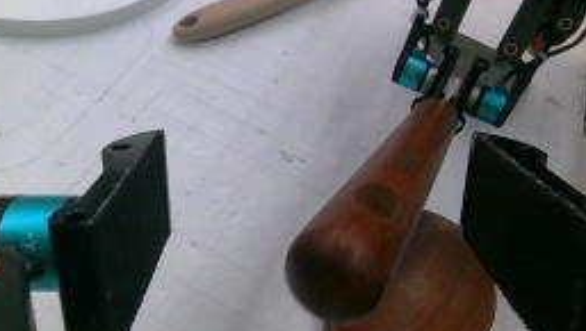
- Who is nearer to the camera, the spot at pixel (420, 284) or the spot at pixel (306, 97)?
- the spot at pixel (420, 284)
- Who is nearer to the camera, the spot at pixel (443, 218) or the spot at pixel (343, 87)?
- the spot at pixel (443, 218)
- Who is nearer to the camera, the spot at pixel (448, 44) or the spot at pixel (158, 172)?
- the spot at pixel (158, 172)
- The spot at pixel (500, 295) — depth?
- 25.7 cm
